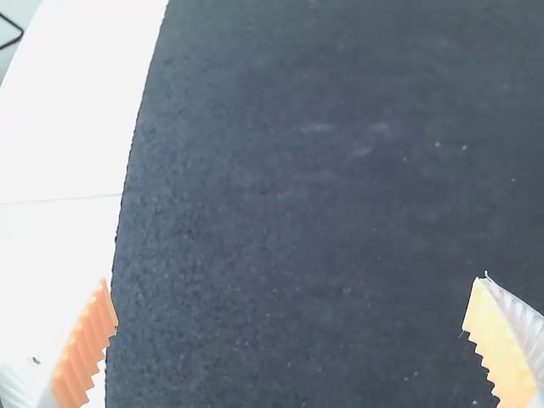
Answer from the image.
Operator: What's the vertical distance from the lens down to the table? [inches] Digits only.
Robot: 14.4
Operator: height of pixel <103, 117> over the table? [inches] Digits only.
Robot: 0.0
